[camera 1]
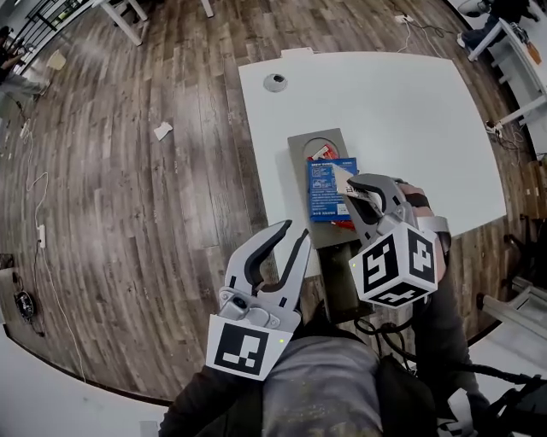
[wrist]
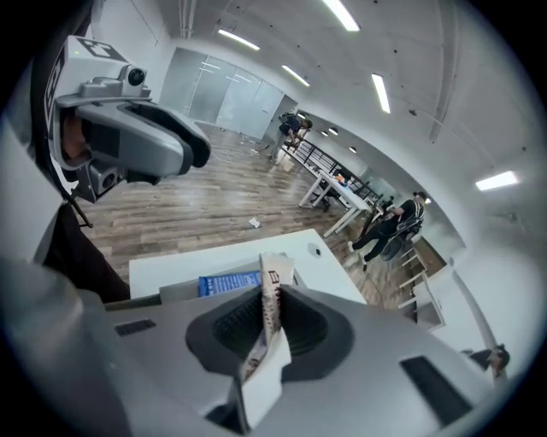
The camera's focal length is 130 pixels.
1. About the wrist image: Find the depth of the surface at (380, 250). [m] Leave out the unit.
1.85
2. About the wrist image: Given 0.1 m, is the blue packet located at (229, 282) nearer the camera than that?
No.
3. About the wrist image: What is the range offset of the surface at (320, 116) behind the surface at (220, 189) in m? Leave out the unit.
2.42
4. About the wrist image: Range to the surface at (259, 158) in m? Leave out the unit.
3.18
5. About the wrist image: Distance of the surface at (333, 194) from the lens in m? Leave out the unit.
2.57
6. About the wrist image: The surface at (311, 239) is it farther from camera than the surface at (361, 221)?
No.
